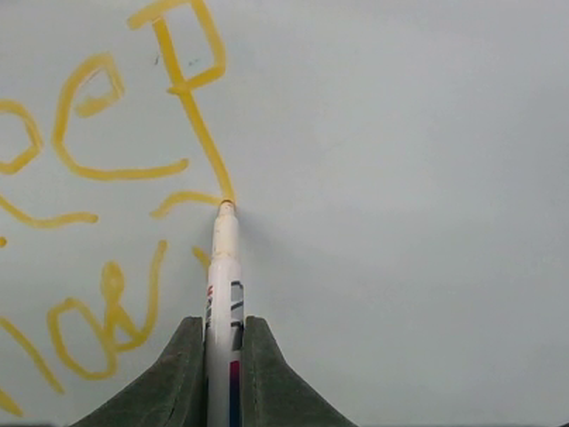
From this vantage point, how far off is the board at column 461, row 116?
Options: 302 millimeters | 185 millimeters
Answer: 185 millimeters
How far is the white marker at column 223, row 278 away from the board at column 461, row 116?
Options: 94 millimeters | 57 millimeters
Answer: 94 millimeters
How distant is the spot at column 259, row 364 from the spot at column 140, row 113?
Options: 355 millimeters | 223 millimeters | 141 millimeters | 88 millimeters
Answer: 88 millimeters
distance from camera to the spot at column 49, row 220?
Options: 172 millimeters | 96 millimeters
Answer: 172 millimeters
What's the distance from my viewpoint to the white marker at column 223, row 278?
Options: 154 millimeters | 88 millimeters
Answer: 154 millimeters
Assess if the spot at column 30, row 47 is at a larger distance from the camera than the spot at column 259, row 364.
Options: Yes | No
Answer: Yes
